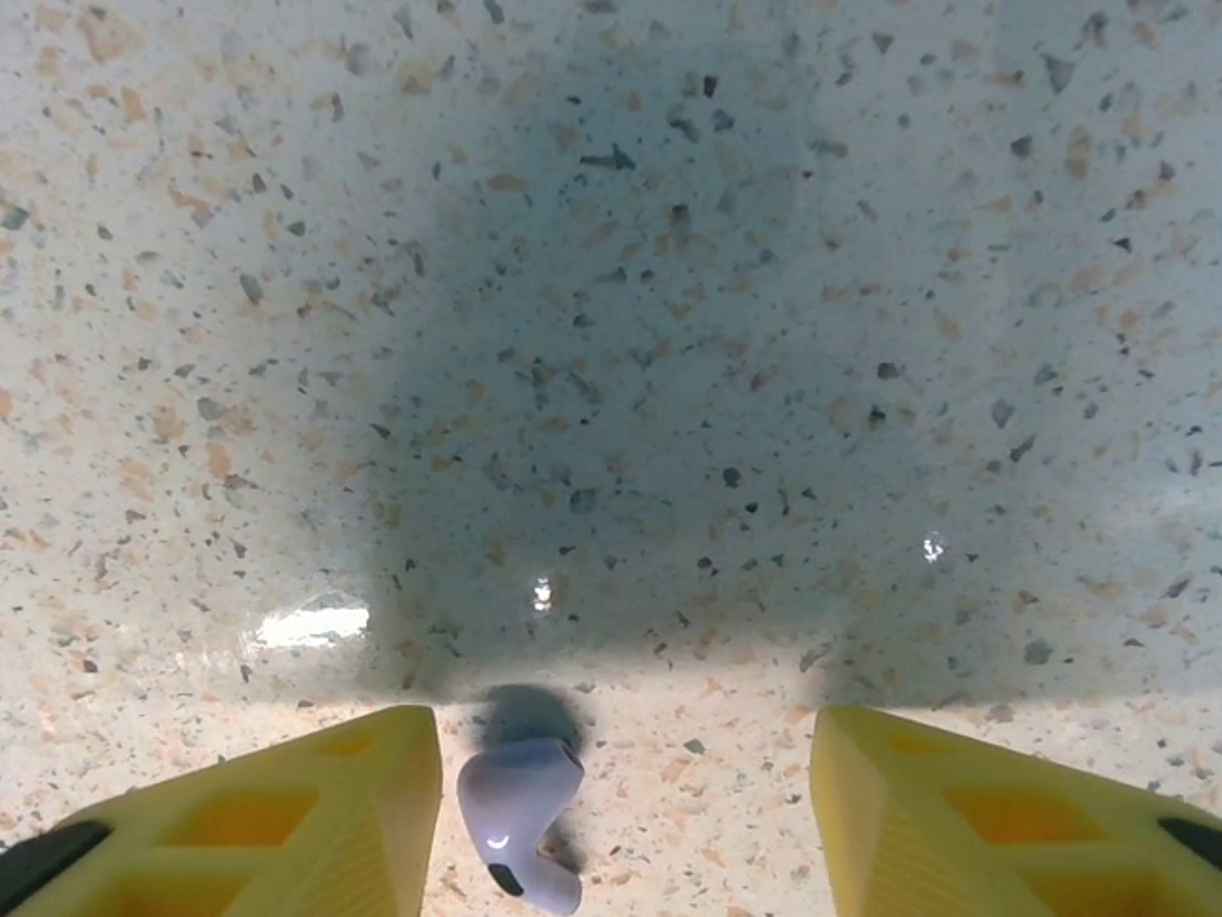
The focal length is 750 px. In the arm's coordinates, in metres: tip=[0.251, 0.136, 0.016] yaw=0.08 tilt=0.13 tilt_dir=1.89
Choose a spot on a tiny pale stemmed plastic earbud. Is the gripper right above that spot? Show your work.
Tiny pale stemmed plastic earbud: pixel (516, 788)
Where the gripper would land: (626, 702)
Error right in the image ≈ -0.015 m
Error up in the image ≈ -0.008 m
Image right, in the arm's axes = (cos(yaw), sin(yaw)) = (cos(0.08), sin(0.08)) = (0.997, 0.080)
Image up, in the arm's axes = (-sin(yaw), cos(yaw)) = (-0.080, 0.997)
Move = error right * image right + error up * image up = -0.015 * (0.997, 0.080) + (-0.008) * (-0.080, 0.997) = (-0.014, -0.009) m
Goal = tip + move = (0.251, 0.136) + (-0.014, -0.009) = (0.237, 0.127) m
Length of the move = sqrt((-0.014)^2 + (-0.009)^2) = 0.017 m
Lined up (within 0.02 m)? 0.017 < 0.02, so yes
